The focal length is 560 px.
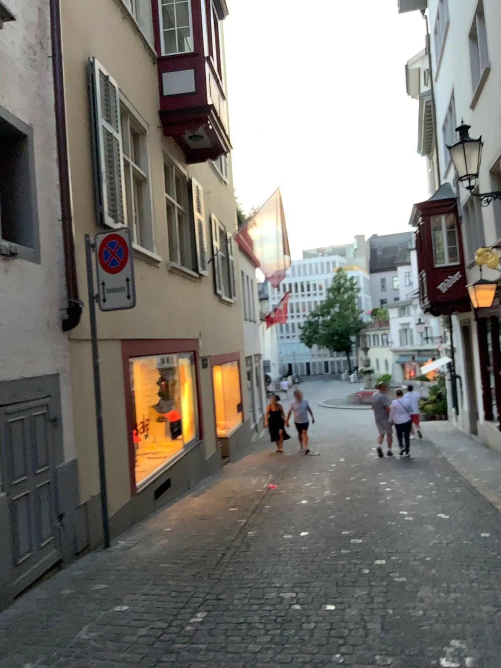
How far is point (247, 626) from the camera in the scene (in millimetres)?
3480

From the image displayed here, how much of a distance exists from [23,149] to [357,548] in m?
4.34

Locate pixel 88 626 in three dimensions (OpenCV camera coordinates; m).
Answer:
(-1.03, 1.92, 3.60)

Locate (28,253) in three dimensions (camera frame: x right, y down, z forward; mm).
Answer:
(-1756, -586, 4461)

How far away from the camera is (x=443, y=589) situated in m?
3.91

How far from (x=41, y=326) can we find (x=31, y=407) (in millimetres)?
669

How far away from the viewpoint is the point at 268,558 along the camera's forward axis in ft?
15.8

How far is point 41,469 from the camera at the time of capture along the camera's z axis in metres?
4.68

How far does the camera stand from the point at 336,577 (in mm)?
4254

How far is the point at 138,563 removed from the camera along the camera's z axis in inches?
193

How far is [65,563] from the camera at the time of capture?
4.98 m

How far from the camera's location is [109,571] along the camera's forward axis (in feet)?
15.5

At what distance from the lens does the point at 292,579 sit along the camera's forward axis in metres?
4.27

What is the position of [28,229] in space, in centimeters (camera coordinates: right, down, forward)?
(-175, -77, 445)
